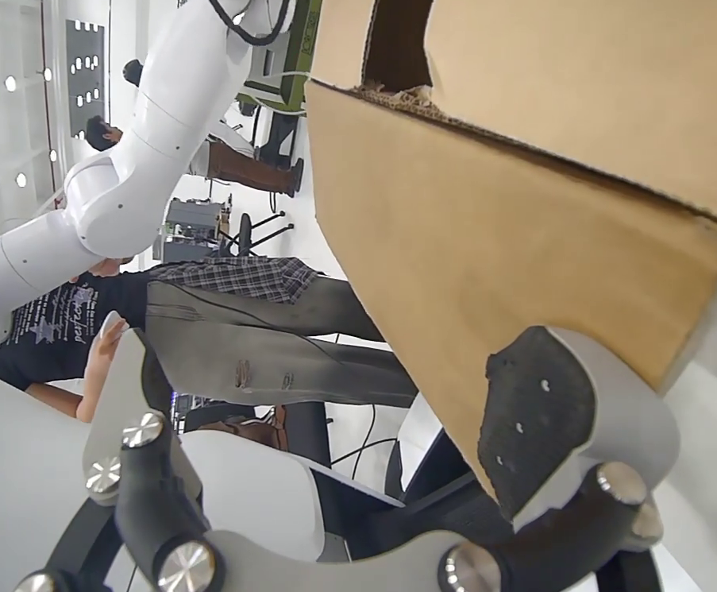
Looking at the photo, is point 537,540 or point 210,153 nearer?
point 537,540

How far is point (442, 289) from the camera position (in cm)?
14.8

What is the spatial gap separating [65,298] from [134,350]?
0.88 m

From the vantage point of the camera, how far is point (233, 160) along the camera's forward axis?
110.43 inches

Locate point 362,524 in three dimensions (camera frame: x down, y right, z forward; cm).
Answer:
(42.7, 0.5, 67.6)

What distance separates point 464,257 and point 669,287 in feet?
0.21

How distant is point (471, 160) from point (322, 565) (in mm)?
108

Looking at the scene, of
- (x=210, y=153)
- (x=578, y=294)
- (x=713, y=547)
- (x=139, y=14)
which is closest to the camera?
(x=578, y=294)

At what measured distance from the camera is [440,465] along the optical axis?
2.529 feet

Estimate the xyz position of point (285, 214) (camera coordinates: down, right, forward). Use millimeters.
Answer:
(-741, -693, 3497)

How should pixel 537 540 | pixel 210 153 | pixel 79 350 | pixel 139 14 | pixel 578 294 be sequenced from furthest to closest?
1. pixel 139 14
2. pixel 210 153
3. pixel 79 350
4. pixel 578 294
5. pixel 537 540

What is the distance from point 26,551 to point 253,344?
655mm

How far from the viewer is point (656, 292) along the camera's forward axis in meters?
0.07

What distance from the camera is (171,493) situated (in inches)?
2.65

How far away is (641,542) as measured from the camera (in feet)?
0.22

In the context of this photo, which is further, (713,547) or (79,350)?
(79,350)

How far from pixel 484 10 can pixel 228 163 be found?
300.2 cm

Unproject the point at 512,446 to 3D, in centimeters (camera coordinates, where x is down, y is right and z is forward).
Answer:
(3.8, 3.8, 9.2)

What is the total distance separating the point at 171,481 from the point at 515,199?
0.10m

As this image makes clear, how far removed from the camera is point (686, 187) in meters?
0.06

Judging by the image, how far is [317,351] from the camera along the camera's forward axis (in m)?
0.99

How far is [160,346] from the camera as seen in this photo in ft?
2.77

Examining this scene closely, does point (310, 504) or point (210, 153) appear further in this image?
point (210, 153)
